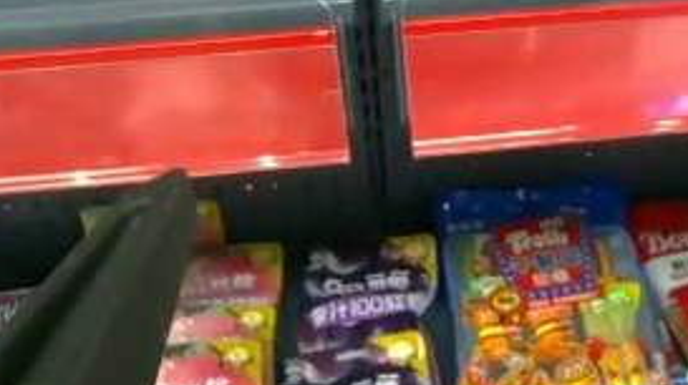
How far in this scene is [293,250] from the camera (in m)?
0.711

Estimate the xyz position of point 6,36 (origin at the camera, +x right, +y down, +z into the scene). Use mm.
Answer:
(-90, -42, 242)

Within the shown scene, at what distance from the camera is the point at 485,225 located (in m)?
0.670

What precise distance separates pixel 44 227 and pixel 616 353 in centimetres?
47.1

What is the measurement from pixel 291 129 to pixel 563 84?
0.079 m

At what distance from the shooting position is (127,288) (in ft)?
0.335

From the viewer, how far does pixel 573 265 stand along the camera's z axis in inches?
24.88

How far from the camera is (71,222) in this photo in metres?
0.716

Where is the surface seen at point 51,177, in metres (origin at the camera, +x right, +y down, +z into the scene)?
(-0.083, -0.004, 0.253)

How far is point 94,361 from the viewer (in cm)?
9.1

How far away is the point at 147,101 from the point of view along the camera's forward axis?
0.799 feet

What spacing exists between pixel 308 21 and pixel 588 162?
510mm

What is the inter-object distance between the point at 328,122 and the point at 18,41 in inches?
3.40

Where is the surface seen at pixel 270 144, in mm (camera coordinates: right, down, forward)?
(-20, -13, 246)

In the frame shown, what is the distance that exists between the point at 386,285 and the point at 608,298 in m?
0.175

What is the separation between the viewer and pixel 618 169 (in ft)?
2.297

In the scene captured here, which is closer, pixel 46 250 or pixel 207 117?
pixel 207 117

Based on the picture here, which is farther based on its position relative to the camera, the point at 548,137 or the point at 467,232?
the point at 467,232

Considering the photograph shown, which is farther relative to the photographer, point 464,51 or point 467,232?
point 467,232

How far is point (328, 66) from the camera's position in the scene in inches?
9.33
